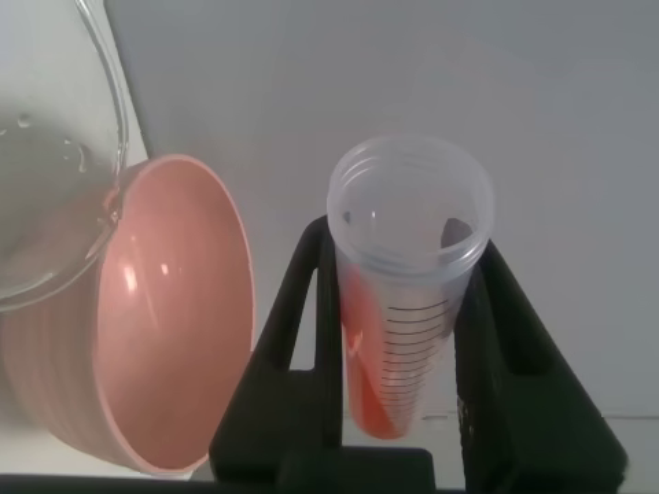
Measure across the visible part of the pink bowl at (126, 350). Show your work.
True span ~ 14.1 cm
Edge pixels: (61, 439), (241, 225)
Span in pixels = sqrt((241 - 61)**2 + (439 - 225)**2) = 280 px
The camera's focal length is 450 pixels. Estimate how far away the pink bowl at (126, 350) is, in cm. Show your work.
Distance from the camera = focal length * true span / span in pixels = 450 * 14.1 / 280 = 22.7 cm
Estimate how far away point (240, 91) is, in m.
0.279
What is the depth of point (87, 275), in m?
0.146
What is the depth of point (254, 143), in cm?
29.3
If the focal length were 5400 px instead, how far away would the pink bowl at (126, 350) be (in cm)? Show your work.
Distance from the camera = focal length * true span / span in pixels = 5400 * 14.1 / 280 = 271.9 cm
